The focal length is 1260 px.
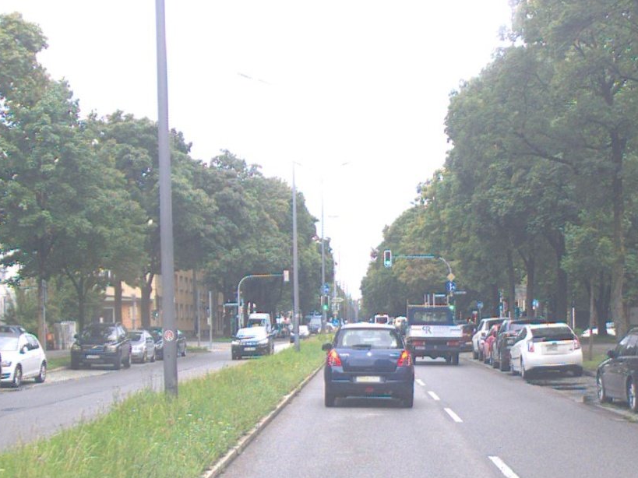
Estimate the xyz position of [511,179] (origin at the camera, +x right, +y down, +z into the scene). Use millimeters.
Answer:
(6863, -2011, 44659)

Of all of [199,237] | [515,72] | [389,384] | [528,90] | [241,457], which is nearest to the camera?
[241,457]

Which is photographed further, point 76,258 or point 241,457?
point 76,258

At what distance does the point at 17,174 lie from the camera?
50635 millimetres

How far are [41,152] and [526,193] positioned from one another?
18.5 meters

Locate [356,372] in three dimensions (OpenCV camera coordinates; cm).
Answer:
(67, 228, 2236)

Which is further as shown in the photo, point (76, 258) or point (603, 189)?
point (76, 258)

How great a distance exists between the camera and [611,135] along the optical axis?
37468 millimetres

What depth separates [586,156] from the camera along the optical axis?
1436 inches

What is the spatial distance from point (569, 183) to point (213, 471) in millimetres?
33366

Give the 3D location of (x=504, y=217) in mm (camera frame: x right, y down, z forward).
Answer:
(6622, -747, 44844)

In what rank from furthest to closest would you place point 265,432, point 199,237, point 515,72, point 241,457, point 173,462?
1. point 199,237
2. point 515,72
3. point 265,432
4. point 241,457
5. point 173,462

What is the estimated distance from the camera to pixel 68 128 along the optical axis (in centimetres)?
4974

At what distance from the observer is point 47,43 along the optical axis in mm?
28589

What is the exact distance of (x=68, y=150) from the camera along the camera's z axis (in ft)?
162

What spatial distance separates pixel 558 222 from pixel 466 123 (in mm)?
8533

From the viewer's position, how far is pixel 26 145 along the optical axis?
49.4m

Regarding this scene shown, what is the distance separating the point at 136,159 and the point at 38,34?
35.3 m

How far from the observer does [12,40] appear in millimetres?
27805

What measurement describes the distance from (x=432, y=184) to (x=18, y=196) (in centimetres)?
2835

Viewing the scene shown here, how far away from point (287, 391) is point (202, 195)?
132ft

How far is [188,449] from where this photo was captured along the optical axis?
12.0 m

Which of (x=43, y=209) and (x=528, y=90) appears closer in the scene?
(x=528, y=90)
